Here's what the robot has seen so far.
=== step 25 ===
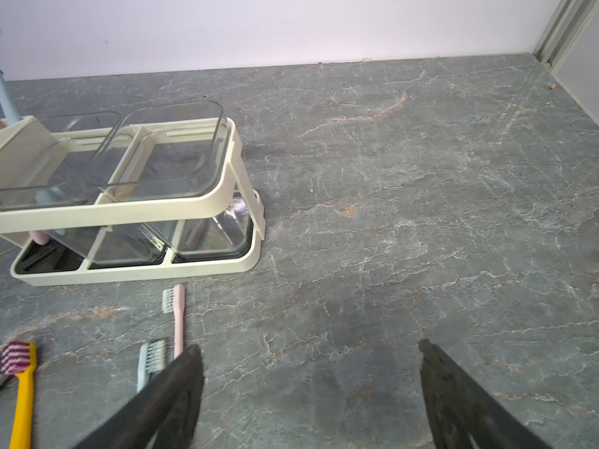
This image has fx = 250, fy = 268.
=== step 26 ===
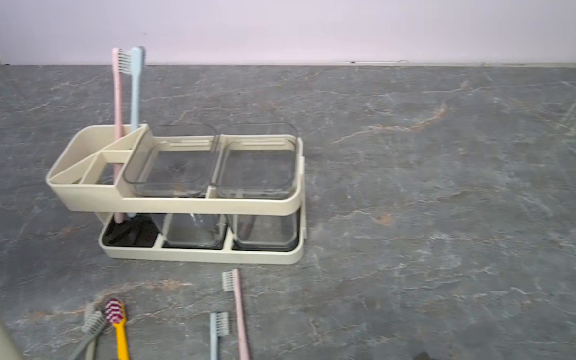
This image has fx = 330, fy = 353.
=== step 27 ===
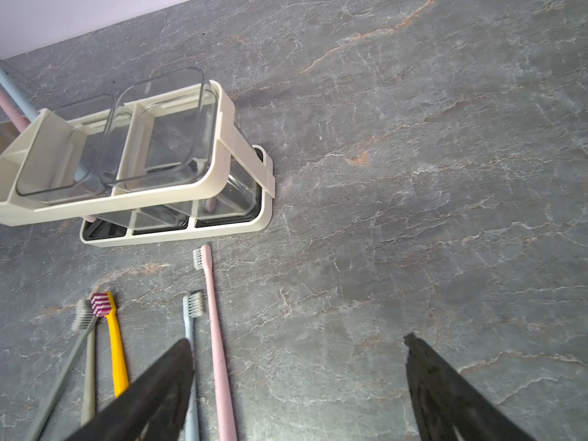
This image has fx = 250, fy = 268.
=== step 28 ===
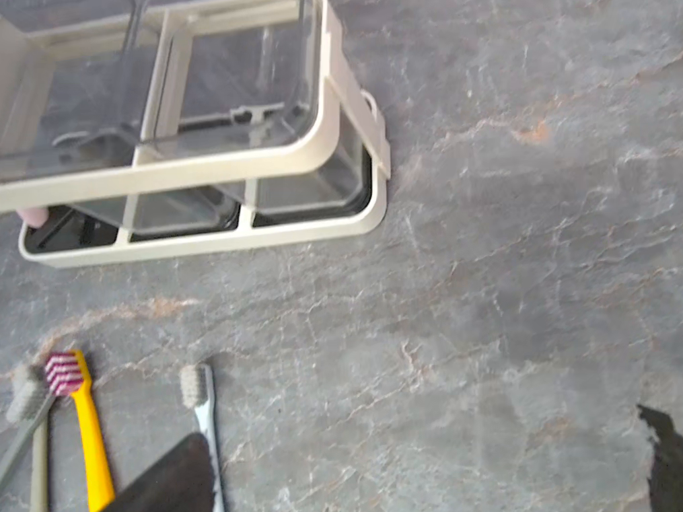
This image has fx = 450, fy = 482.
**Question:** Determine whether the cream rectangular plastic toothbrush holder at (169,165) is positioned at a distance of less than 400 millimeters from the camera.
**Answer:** yes

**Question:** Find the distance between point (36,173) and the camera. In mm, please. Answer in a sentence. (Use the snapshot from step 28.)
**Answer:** The z-distance from the camera to point (36,173) is 220 millimeters.

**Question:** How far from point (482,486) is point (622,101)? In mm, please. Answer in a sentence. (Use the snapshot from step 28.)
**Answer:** Point (622,101) and point (482,486) are 209 millimeters apart.

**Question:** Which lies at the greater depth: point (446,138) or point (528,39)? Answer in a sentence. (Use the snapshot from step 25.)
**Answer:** Of the pair point (446,138) and point (528,39), the one farther out is point (528,39).

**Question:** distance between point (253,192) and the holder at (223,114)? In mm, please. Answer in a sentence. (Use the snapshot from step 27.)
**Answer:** In the real scene, point (253,192) and the holder at (223,114) are separated by 70 millimeters, point to point.

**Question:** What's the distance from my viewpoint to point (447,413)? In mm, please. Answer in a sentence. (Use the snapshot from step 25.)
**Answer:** The depth at point (447,413) is 84 millimeters.

